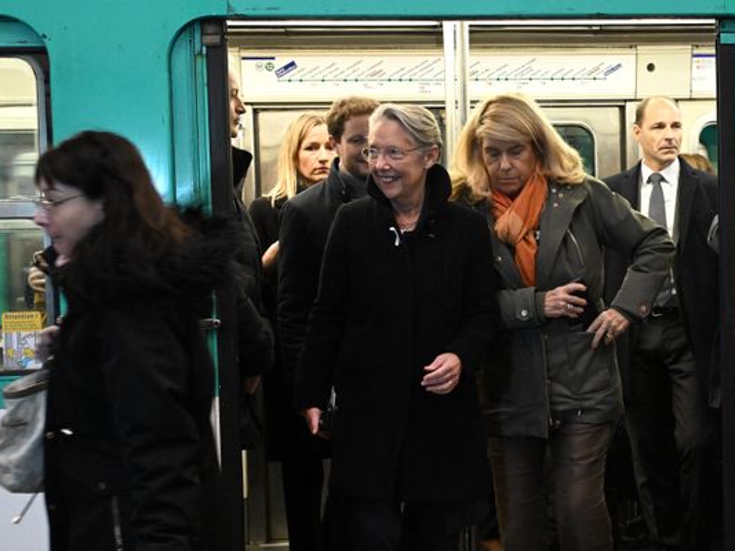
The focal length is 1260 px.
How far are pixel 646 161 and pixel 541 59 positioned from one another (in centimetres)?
87

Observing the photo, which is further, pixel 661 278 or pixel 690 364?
pixel 690 364

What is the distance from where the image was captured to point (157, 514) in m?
2.54

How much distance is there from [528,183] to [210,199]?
1171 mm

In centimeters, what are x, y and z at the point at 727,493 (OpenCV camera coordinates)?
(122, 74, 428)

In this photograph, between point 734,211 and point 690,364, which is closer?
point 734,211

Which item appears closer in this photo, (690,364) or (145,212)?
(145,212)

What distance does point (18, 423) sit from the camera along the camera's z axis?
2818 millimetres

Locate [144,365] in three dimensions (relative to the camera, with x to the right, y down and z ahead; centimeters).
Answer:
(-45, 18, 256)

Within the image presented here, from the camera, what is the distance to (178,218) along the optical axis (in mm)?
2843

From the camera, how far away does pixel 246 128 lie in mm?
6449

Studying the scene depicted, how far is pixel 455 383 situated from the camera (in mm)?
3924

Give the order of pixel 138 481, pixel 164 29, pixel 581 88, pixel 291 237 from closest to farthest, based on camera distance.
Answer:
pixel 138 481, pixel 164 29, pixel 291 237, pixel 581 88

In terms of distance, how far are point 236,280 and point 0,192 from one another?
4.79ft

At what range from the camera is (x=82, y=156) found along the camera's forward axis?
107 inches

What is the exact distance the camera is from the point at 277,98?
253 inches

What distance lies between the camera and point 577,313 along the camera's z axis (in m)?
4.27

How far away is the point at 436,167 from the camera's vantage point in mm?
4181

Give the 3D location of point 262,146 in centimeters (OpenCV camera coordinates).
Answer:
(-54, -66, 645)

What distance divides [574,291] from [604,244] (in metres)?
0.36

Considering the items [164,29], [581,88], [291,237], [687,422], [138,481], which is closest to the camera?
[138,481]

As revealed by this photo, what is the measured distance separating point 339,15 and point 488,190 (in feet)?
2.95

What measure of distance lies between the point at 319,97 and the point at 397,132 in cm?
244
